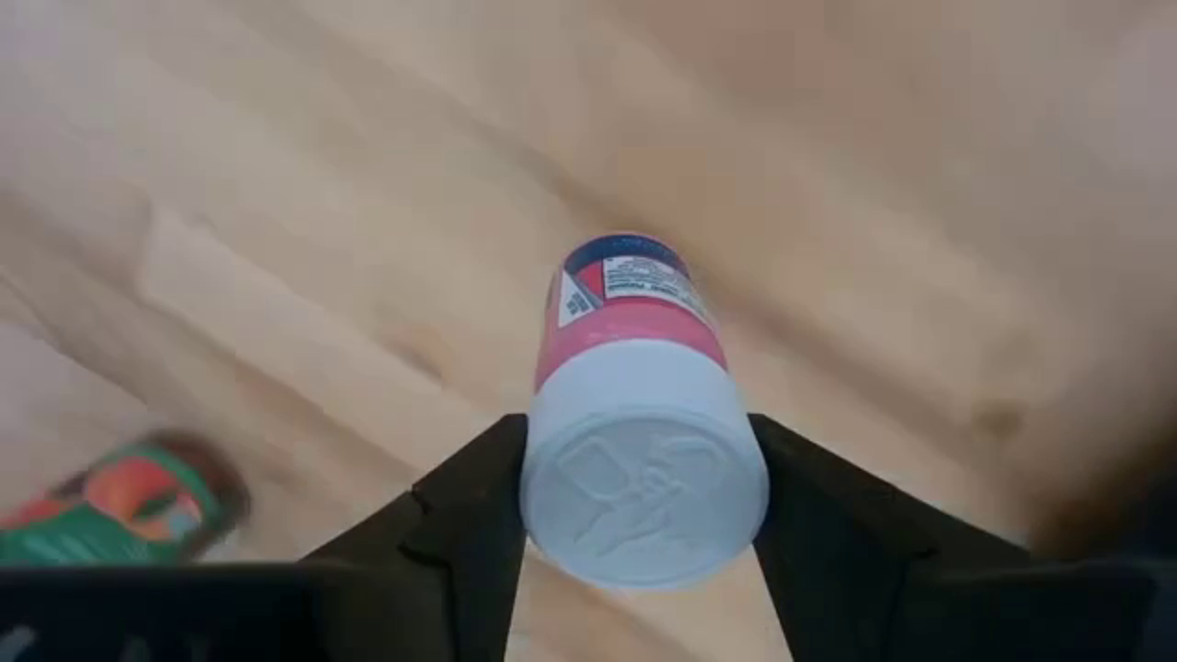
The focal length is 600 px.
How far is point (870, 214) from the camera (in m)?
0.180
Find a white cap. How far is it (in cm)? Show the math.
Pixel: (644, 495)
Edge pixels: (644, 341), (644, 587)
Apparent span = 587 − 341 = 246 px
Actual span ≈ 3.9 cm
Distance = focal length × actual span / apparent span = 600 × 3.9 / 246 = 9.5 cm
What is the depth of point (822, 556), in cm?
7.5
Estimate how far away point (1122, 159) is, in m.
0.163
